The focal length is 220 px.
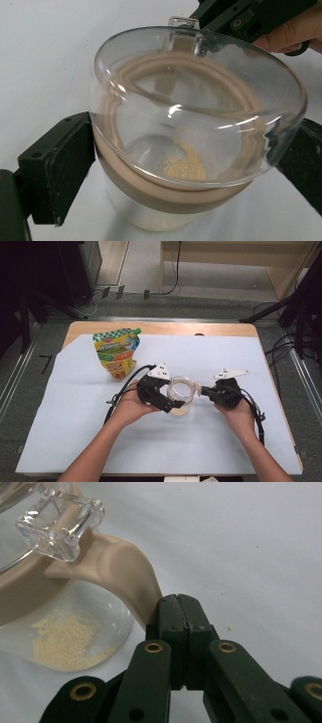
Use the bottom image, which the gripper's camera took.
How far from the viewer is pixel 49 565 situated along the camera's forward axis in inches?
2.73

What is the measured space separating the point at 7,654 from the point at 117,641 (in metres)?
0.084

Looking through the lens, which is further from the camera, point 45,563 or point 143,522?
point 143,522

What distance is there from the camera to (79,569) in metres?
0.068

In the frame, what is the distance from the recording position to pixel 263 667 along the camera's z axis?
0.124 meters

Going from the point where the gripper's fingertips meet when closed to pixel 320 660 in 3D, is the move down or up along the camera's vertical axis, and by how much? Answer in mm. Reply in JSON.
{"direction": "down", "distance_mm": 24}

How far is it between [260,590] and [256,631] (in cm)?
3.0

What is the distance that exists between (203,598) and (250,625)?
35 mm

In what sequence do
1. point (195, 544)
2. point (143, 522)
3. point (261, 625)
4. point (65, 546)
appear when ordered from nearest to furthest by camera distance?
point (65, 546)
point (261, 625)
point (195, 544)
point (143, 522)

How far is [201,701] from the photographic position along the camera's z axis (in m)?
0.121

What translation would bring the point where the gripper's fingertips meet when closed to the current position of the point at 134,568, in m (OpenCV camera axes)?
(-0.017, -0.020, -0.040)

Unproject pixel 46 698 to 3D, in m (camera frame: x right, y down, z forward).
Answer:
(-0.072, 0.061, 0.137)

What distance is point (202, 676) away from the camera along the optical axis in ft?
0.244

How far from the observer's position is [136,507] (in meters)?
0.213

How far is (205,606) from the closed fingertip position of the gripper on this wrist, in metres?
0.043

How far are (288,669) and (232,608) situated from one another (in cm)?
4.7

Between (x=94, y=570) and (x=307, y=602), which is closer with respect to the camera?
(x=94, y=570)

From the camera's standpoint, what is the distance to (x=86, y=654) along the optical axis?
14.3cm

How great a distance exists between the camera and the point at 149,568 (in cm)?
7.2

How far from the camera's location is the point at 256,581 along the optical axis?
151 mm

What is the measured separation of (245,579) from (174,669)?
0.345 feet

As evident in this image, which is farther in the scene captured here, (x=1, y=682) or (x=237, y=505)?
(x=237, y=505)

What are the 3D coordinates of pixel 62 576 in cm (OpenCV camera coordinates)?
(-3.2, -0.9, 7.1)

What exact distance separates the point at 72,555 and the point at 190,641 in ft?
0.148

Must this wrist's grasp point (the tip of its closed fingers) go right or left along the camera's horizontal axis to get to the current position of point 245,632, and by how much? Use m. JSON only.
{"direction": "right", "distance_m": 0.044}

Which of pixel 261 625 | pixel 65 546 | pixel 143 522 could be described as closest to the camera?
pixel 65 546

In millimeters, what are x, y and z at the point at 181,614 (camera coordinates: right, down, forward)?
(8, 5, 82)
